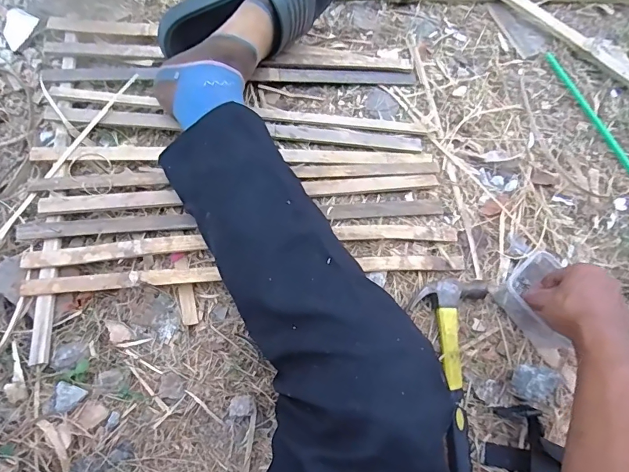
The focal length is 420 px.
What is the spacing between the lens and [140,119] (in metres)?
0.547

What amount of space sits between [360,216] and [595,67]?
0.439 metres

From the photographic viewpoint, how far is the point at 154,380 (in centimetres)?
44.0

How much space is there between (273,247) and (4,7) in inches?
22.53

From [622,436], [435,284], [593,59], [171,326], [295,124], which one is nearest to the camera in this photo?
[622,436]

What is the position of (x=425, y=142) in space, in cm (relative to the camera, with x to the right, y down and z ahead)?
(15.0, -12.6, 59.8)

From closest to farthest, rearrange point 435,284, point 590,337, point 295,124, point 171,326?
point 590,337
point 171,326
point 435,284
point 295,124

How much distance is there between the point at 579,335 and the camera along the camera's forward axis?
1.321 ft

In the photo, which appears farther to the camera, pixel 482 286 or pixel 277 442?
pixel 482 286

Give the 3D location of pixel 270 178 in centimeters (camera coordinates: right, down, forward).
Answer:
(-4.7, -5.8, 42.9)

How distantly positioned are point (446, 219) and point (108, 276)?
426 mm

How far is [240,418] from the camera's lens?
0.449 m

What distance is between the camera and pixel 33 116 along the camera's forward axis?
1.804 ft

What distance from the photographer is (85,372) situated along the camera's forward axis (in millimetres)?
425

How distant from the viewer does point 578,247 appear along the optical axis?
0.567 metres

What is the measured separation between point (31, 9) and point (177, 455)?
0.643 m

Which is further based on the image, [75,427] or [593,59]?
[593,59]

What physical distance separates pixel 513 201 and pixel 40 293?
592 mm

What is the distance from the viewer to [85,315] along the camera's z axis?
0.444m

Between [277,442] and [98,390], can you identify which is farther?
[98,390]

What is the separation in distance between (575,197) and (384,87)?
298mm

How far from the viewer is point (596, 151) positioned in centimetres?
62.6

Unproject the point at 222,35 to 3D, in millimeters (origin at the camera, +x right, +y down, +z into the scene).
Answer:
(-113, -240, 509)
